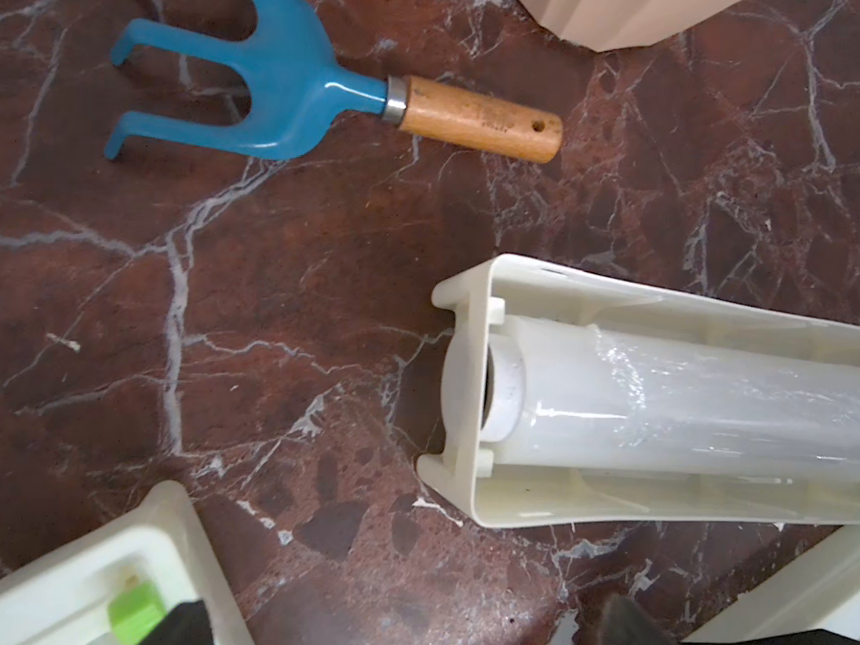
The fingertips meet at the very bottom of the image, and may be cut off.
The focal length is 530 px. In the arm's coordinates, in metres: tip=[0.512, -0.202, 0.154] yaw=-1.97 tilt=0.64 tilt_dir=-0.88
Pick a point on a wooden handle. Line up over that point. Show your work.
Wooden handle: at (450, 114)
Going straight down, the gripper lands at: (297, 485)
Error right in the image ≈ 0.059 m
Error up in the image ≈ 0.150 m
Image right, in the arm's axes = (cos(yaw), sin(yaw)) = (cos(-1.97), sin(-1.97)) = (-0.389, -0.921)
Image up, in the arm's axes = (-sin(yaw), cos(yaw)) = (0.921, -0.389)
Move = error right × image right + error up × image up = 0.059 × (-0.389, -0.921) + 0.150 × (0.921, -0.389) = (0.115, -0.113) m
Goal = tip + move = (0.512, -0.202) + (0.115, -0.113) = (0.627, -0.315) m
Length of the move = √(0.115² + (-0.113)²) = 0.161 m
Lined up before moving (within 0.02 m)? 0.161 ≥ 0.02, so no
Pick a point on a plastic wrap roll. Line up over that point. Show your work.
Plastic wrap roll: at (602, 399)
Going straight down, the gripper lands at: (297, 485)
Error right in the image ≈ 0.105 m
Error up in the image ≈ 0.034 m
Image right, in the arm's axes = (cos(yaw), sin(yaw)) = (cos(-1.97), sin(-1.97)) = (-0.389, -0.921)
Image up, in the arm's axes = (-sin(yaw), cos(yaw)) = (0.921, -0.389)
Move = error right × image right + error up × image up = 0.105 × (-0.389, -0.921) + 0.034 × (0.921, -0.389) = (-0.010, -0.110) m
Goal = tip + move = (0.512, -0.202) + (-0.010, -0.110) = (0.502, -0.312) m
Length of the move = √((-0.010)² + (-0.110)²) = 0.110 m
Lined up before moving (within 0.02 m)? 0.110 ≥ 0.02, so no
